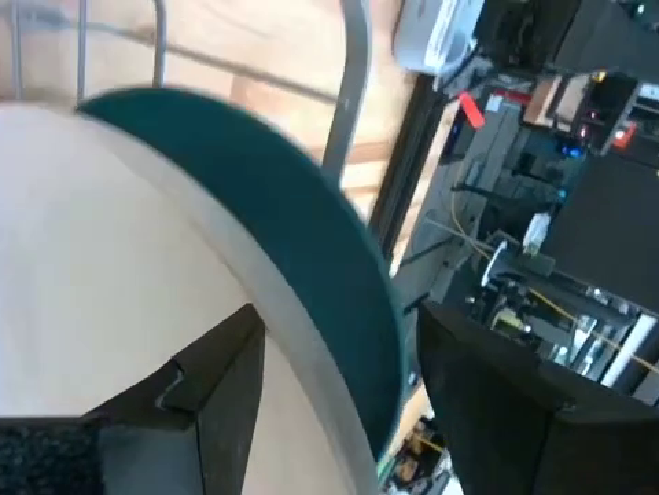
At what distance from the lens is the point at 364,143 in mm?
498

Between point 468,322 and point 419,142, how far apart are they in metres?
0.52

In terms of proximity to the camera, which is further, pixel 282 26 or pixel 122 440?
pixel 282 26

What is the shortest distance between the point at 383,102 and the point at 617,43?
22.8 cm

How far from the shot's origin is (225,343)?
0.08 metres

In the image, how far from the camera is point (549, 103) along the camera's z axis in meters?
1.68

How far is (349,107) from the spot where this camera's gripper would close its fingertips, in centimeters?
9.1

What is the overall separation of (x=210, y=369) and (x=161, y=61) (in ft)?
0.72

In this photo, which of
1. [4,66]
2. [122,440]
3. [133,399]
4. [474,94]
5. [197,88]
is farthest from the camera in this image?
[474,94]

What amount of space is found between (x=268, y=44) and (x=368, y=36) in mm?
185

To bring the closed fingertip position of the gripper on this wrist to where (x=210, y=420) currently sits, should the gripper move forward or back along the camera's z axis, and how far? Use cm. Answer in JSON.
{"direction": "back", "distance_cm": 4.6}

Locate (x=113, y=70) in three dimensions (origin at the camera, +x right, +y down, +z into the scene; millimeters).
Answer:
(-113, -92, 228)

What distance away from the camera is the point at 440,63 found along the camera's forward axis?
0.45m

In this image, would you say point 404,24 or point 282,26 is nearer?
point 282,26

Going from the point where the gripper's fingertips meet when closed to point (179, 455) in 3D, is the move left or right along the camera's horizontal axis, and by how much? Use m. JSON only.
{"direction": "left", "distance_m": 0.024}

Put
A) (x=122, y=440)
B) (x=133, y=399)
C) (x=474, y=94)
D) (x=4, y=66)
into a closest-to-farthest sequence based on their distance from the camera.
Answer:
(x=122, y=440) → (x=133, y=399) → (x=4, y=66) → (x=474, y=94)

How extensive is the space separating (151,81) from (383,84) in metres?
0.29

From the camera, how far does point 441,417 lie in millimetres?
91

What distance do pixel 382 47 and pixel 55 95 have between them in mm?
318

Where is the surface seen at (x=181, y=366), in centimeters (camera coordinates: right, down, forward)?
(-2.3, 1.9, 7.0)

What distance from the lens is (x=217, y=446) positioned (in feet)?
0.23

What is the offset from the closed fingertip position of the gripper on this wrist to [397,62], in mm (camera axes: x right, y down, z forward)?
(64, -210, 357)

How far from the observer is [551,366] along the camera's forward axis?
0.07 meters

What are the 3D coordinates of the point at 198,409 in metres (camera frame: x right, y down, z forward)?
(-0.018, 0.022, 0.059)

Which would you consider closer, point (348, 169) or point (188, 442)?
point (188, 442)

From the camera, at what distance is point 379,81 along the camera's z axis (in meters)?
0.47

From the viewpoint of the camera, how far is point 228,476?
2.96 inches
